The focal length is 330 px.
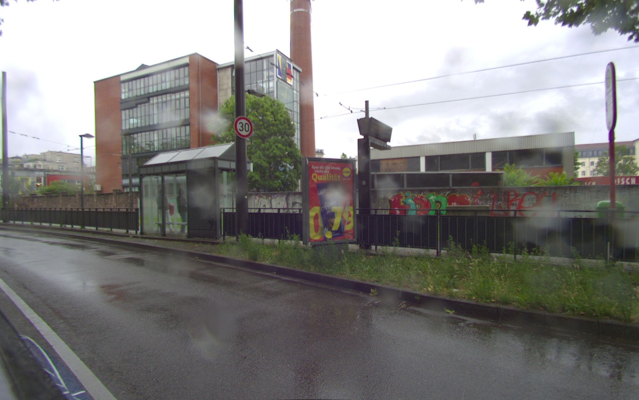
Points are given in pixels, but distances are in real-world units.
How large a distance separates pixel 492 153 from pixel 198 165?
722 inches

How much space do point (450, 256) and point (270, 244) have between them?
452 centimetres

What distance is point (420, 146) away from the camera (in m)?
23.0

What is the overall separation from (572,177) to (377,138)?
13124mm

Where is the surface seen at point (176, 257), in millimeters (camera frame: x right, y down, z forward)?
(-3892, 1597, 9389)

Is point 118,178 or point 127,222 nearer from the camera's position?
point 127,222

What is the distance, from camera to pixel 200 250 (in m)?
9.43

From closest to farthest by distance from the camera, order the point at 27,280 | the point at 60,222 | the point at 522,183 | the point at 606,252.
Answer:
the point at 606,252, the point at 27,280, the point at 522,183, the point at 60,222

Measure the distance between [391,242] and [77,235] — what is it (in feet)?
47.2

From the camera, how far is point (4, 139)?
2249 centimetres

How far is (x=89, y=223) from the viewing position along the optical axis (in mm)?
15248

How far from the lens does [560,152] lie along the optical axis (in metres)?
21.6

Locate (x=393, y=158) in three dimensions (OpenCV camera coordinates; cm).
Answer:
(567, -283, 2376)

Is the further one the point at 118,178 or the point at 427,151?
the point at 118,178

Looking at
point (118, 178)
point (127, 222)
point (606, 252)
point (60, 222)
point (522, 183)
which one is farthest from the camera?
point (118, 178)

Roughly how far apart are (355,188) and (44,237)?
54.7ft

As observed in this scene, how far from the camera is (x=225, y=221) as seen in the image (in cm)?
1025

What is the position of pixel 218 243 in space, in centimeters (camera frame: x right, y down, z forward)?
(-291, 131, 1011)

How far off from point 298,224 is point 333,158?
7.72 ft

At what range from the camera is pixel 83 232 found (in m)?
15.3

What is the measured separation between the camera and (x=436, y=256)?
7.00 meters

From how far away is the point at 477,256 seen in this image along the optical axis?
6.82 meters
